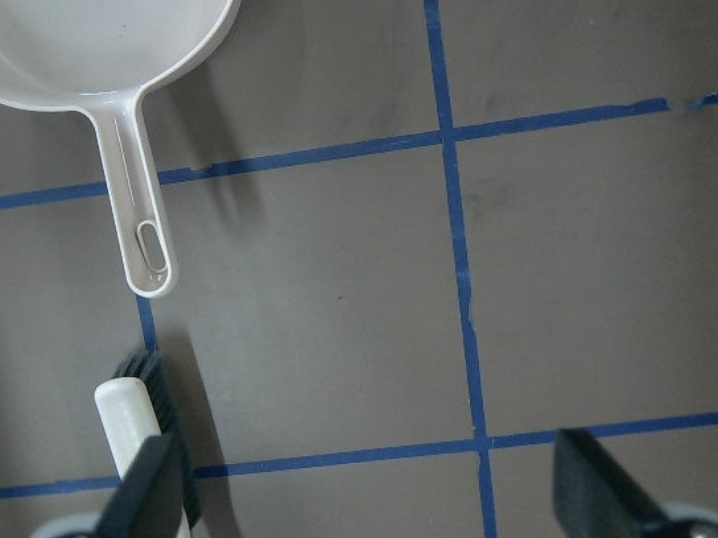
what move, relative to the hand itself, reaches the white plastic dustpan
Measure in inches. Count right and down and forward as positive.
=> (-7.8, -7.4, 11.8)
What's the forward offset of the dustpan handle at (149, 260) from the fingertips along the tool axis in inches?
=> 8.7
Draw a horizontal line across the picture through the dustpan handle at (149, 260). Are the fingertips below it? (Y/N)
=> Y.
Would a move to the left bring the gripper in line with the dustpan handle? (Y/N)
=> Y.
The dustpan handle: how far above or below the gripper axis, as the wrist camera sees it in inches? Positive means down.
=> -0.6
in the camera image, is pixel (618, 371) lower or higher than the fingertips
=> Higher.
